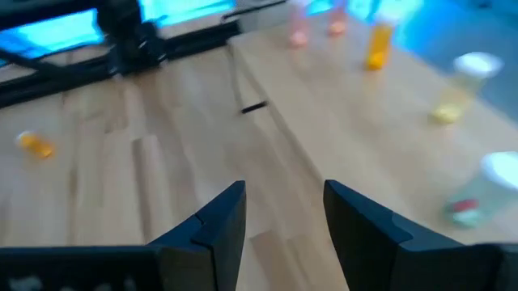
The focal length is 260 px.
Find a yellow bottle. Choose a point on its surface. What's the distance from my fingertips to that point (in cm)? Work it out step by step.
Where the fingertips would meet: at (289, 190), depth ≈ 10.9 cm
Yellow bottle: at (31, 141), depth ≈ 45.3 cm
Forward = object depth - fingertip depth = 45.3 - 10.9 = 34.4 cm
Right of the fingertips ≈ -41.7 cm
Down from the fingertips ≈ -2.5 cm
Straight-line distance = √(forward² + right² + down²) = √(34.4² + (-41.7)² + (-2.5)²) = 54.1 cm
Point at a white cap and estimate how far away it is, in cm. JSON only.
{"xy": [498, 162], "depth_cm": 15.4}
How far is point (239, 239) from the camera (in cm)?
8.7
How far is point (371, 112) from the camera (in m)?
0.271
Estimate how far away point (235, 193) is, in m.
0.091
